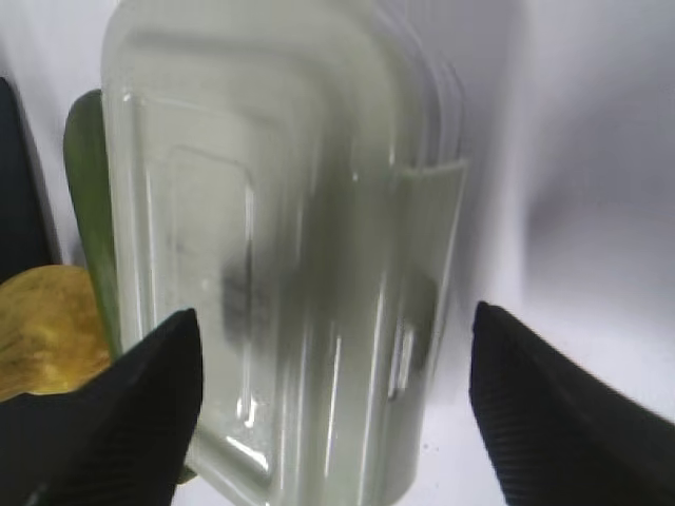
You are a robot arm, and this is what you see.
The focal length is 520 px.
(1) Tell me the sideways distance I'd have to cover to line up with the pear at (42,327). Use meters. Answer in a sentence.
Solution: Compared with the fingertips, the pear at (42,327) sits off to the side by 0.135 m left.
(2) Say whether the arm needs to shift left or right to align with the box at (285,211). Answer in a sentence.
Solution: Compared with the jaws, the box at (285,211) is off to the left.
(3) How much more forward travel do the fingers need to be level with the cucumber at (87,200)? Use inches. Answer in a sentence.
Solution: Only counting the approach direction, the cucumber at (87,200) is forward of the fingertip plane by 3.8 in.
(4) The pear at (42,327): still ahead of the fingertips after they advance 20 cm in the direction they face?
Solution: no
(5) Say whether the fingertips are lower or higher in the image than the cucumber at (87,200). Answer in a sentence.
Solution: In the image, the fingertips appear lower than the cucumber at (87,200).
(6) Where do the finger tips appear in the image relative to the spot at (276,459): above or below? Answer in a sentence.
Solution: In the image, the finger tips are above the spot at (276,459).
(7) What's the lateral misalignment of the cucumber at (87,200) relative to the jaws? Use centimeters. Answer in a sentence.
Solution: Seen from the wrist camera, the cucumber at (87,200) is offset from the fingertips by 9.7 cm left.
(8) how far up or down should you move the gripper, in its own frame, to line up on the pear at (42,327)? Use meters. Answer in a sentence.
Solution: In the gripper's frame, the vertical correction needed to align with the pear at (42,327) is 0.068 m down.
